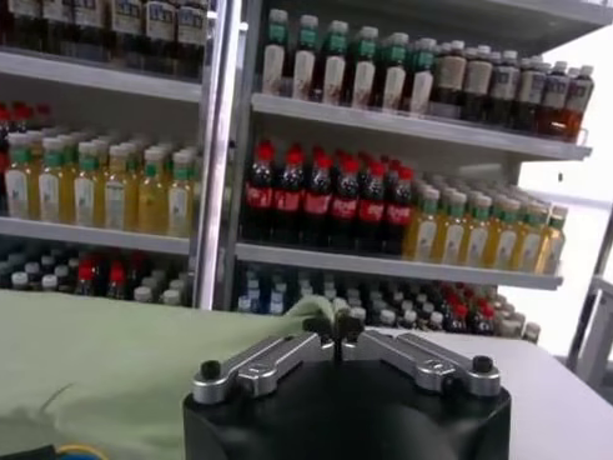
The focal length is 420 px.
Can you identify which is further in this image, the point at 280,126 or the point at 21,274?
the point at 280,126

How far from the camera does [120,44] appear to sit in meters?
0.958

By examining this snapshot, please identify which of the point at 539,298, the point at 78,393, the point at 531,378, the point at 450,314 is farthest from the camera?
the point at 539,298

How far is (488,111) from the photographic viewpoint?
3.436 feet

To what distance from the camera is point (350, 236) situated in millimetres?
1060

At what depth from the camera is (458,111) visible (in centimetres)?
103.4

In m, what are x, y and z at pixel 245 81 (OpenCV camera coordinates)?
(-0.132, -0.322, 0.909)

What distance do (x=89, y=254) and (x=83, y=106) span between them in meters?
0.447

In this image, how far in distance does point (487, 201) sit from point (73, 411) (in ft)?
3.273

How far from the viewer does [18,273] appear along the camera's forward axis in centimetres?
103.4

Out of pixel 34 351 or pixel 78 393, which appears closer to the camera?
pixel 78 393

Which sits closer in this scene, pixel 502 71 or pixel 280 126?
pixel 502 71

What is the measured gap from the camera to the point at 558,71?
40.32 inches

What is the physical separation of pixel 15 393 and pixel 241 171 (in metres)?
0.710

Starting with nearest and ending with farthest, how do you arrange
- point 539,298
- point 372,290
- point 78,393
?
point 78,393
point 372,290
point 539,298

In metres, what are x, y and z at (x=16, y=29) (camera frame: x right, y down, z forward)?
(-0.636, -0.440, 0.935)

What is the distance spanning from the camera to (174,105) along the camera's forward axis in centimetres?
127.2

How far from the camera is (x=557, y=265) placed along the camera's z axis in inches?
43.48

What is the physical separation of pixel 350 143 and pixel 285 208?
0.419m

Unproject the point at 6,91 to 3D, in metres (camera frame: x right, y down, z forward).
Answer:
(-0.865, -0.398, 1.228)

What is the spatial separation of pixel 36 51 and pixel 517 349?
1.119m

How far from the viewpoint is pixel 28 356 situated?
365 millimetres

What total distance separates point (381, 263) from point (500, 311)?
44.5cm
